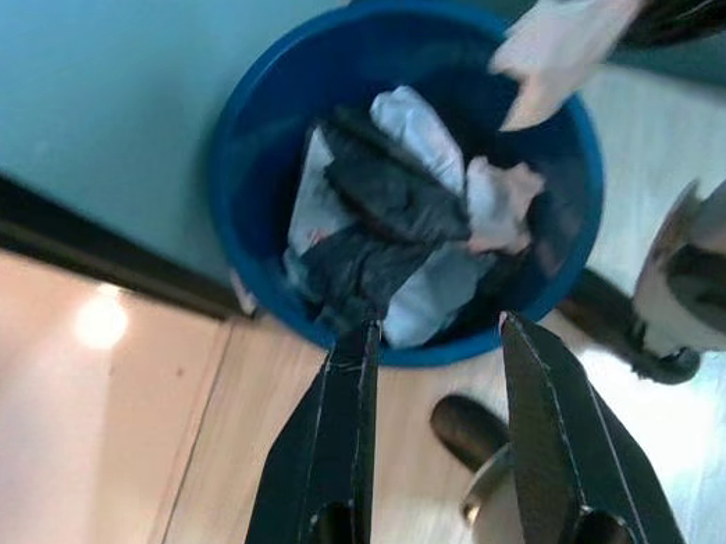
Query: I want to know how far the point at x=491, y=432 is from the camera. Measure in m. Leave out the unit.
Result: 0.563
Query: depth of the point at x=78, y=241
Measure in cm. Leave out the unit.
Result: 36.0
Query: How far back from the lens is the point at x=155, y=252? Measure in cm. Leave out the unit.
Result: 45.4
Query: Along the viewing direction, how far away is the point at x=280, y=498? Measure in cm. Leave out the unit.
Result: 6.9
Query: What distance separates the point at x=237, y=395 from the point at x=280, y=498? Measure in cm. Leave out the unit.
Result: 62.8
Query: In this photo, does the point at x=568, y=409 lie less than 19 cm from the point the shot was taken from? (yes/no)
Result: Yes
